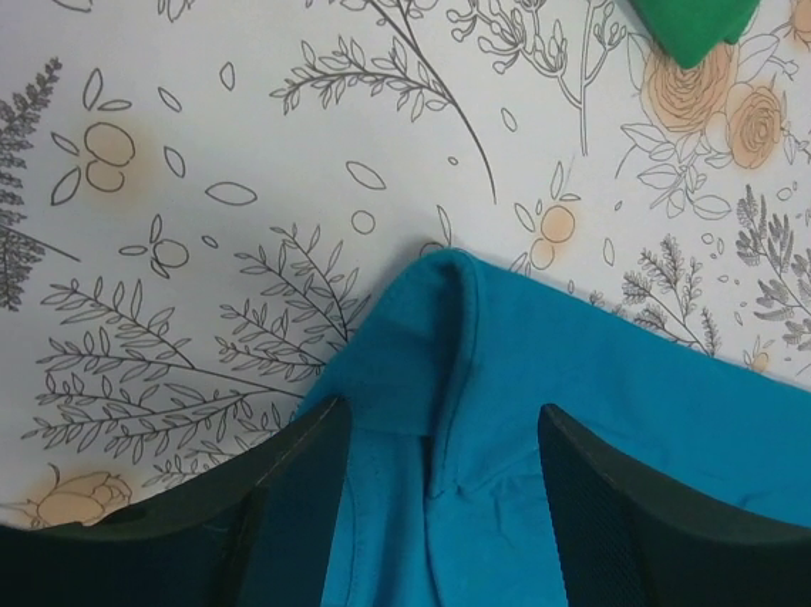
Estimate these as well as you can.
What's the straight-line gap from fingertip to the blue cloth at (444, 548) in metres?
about 0.064 meters
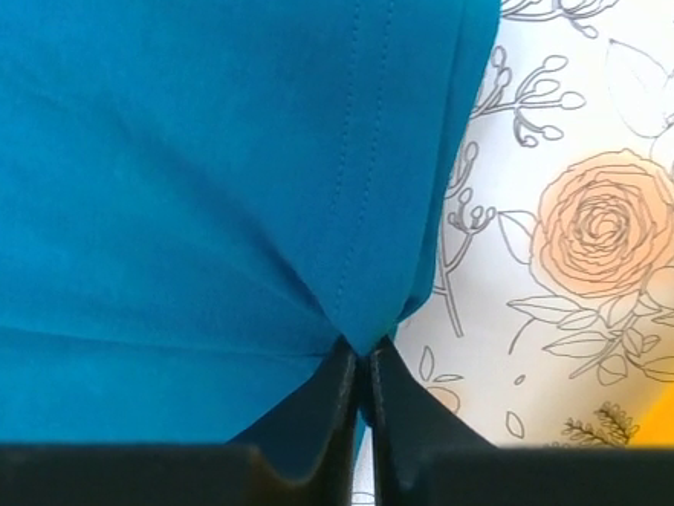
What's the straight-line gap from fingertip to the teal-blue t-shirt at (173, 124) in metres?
about 0.067 meters
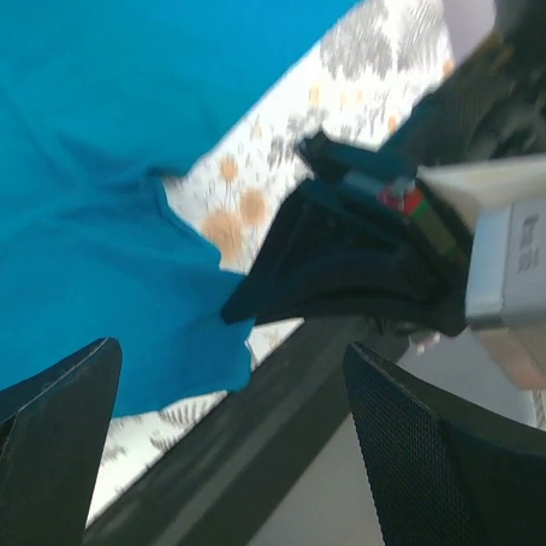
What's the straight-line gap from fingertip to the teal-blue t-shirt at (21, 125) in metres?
about 0.202 meters
